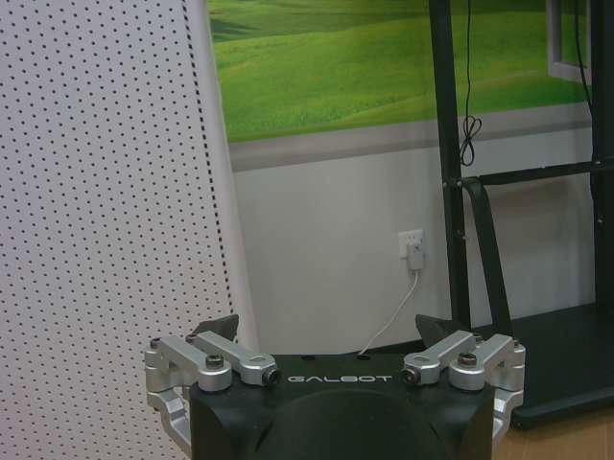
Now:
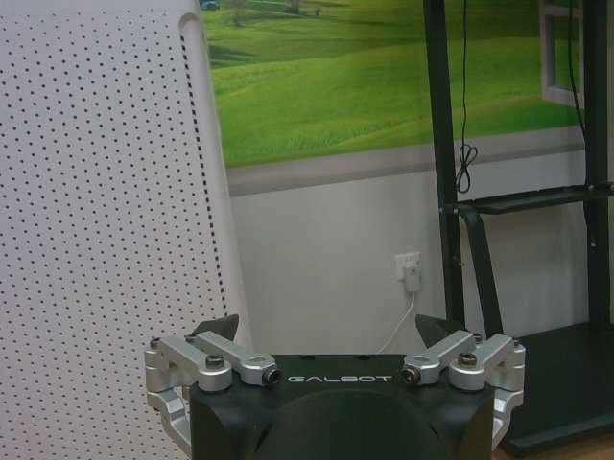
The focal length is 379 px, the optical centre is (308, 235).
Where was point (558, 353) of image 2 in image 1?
[565, 331]
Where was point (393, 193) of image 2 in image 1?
[397, 169]
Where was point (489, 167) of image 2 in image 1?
[494, 144]
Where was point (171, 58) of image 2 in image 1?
[170, 9]
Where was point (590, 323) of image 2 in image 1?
[597, 302]
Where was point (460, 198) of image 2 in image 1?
[464, 172]
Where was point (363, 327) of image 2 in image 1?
[366, 305]
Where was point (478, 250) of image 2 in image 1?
[482, 222]
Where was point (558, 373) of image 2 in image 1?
[565, 349]
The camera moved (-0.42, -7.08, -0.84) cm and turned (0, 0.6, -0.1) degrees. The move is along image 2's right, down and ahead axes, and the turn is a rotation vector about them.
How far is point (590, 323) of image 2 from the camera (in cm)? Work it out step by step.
Match in image 1: (597, 302)
Lens distortion: small
With the camera's turn undone = (597, 302) rotated by (0, -0.6, 0.1) degrees = (591, 302)
Disparity in y = 302 − 323 = -21 px
Pixels from centre = 302 − 235 = 67 px
Depth = (focal length × move down − pixels from centre × move ahead) ÷ disparity = (379 × (-7.08) − 67 × (-0.84)) ÷ (-21) = (-2683.32 − (-56.28)) ÷ (-21) = -2627.04 ÷ (-21) = 125.1 cm
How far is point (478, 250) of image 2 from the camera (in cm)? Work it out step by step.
Match in image 1: (482, 222)
Lens distortion: small
With the camera's turn undone = (482, 222) rotated by (0, -0.6, 0.1) degrees = (477, 222)
Disparity in y = 222 − 250 = -28 px
Pixels from centre = 222 − 235 = -13 px
Depth = (focal length × move down − pixels from centre × move ahead) ÷ disparity = (379 × (-7.08) − (-13) × (-0.84)) ÷ (-28) = (-2683.32 − 10.92) ÷ (-28) = -2694.24 ÷ (-28) = 96.2 cm
